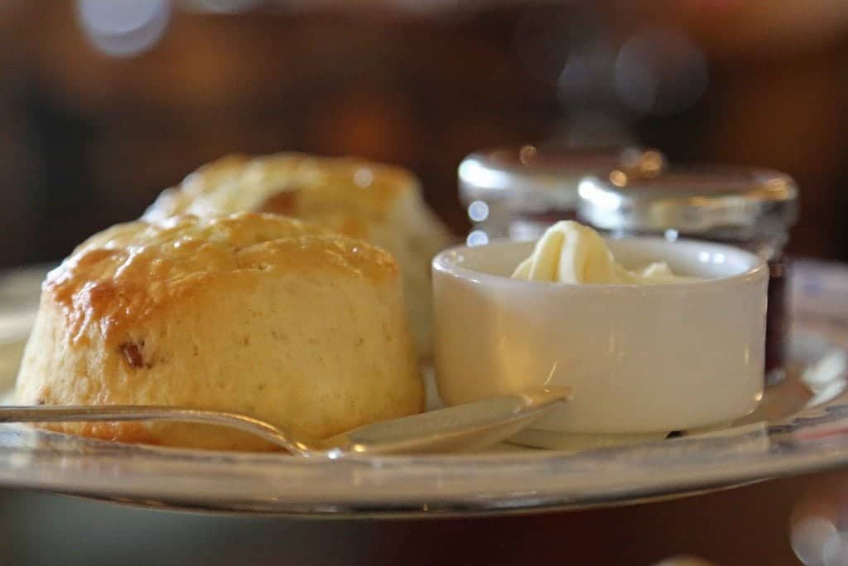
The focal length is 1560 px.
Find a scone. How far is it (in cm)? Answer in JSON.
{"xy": [223, 328], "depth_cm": 26.8}
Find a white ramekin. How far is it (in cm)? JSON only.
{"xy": [605, 335], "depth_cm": 27.4}
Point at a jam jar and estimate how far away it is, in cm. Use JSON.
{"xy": [706, 218], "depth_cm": 33.3}
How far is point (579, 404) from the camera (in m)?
0.28
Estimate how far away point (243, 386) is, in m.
0.27
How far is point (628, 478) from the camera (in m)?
0.23
